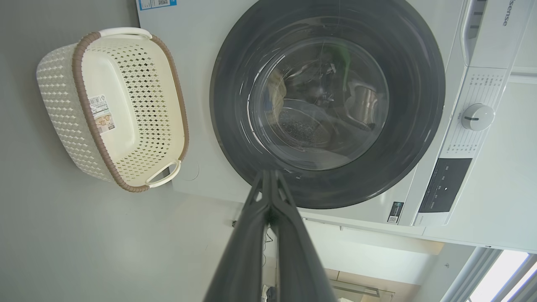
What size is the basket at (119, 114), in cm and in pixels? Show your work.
True size ≈ 28.1 cm
Endpoints: (91, 33), (146, 189)
Size in the image = √((146 - 91)² + (189 - 33)²) = 165 px
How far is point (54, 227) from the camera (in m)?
0.358
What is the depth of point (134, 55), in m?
0.417
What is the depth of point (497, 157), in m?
0.443
